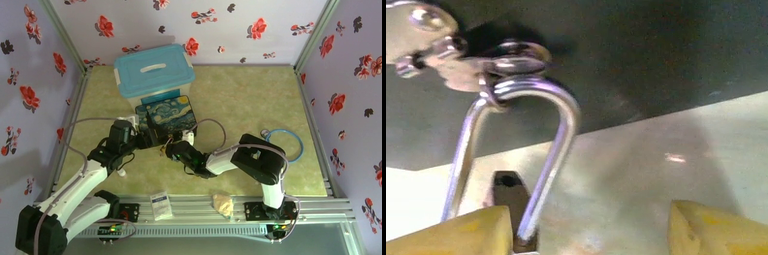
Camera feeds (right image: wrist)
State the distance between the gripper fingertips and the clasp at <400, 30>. 0.062 m
